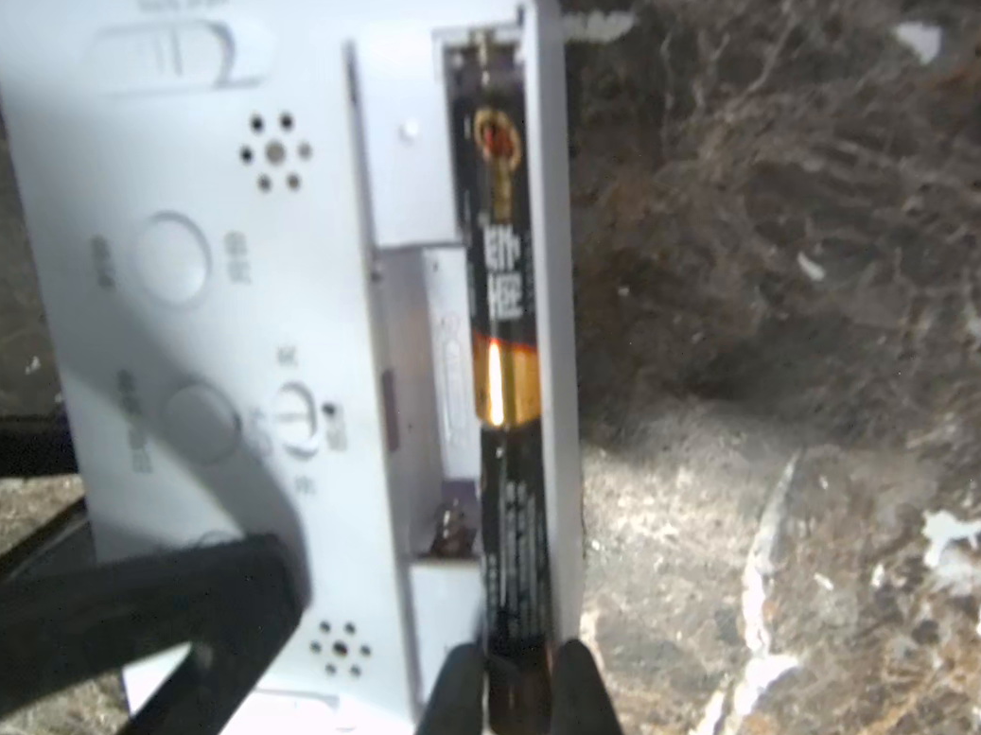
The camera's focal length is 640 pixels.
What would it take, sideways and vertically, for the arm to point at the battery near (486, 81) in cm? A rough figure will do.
left 0 cm, up 8 cm

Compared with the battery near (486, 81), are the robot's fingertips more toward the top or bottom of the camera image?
bottom

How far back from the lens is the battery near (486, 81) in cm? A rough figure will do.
8 cm

